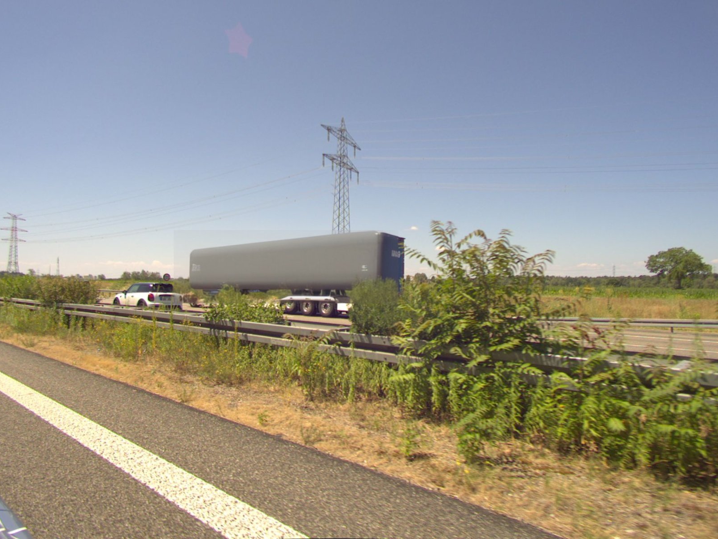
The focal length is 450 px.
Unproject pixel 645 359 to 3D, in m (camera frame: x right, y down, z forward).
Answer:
(2.61, 0.79, 4.22)

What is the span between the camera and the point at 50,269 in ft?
48.8

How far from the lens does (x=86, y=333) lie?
37.2ft

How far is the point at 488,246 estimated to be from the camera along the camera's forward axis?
16.3ft

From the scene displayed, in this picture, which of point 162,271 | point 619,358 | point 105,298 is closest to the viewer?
point 619,358

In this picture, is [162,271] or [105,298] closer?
[105,298]

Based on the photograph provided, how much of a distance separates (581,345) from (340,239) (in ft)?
58.2

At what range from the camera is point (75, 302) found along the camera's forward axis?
12440 millimetres

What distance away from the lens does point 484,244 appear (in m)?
4.35

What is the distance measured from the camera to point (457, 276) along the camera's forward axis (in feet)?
17.3

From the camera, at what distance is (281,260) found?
2419cm

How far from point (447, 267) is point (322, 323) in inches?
105

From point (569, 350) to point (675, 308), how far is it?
22310mm

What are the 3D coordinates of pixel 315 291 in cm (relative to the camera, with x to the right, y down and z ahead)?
(-221, 109, 2253)

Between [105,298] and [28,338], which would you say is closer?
[28,338]

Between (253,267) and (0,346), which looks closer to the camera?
(0,346)

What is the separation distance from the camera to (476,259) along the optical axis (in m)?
5.37

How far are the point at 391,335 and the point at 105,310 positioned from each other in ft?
25.4

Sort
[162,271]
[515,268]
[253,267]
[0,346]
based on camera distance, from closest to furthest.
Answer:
[515,268] → [0,346] → [253,267] → [162,271]

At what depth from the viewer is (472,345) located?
1159cm

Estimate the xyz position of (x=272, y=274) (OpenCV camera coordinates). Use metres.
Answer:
(-4.82, 0.27, 24.61)

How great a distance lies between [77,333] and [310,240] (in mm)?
12818

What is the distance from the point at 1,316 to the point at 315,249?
1328 cm
